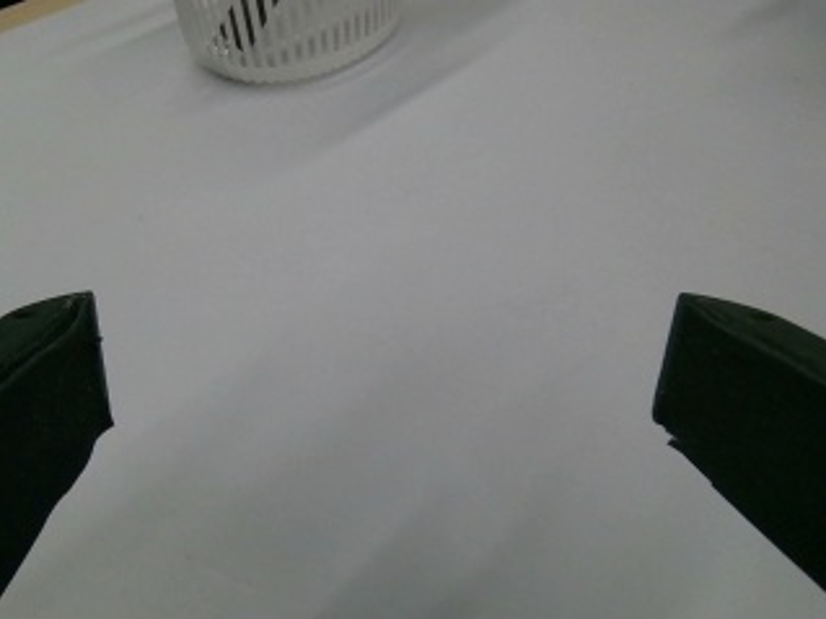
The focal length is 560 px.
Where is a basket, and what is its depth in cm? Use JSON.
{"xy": [293, 37], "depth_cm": 27.0}
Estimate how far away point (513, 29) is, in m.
0.317
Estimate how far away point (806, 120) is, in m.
0.248
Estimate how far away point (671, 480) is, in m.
0.152
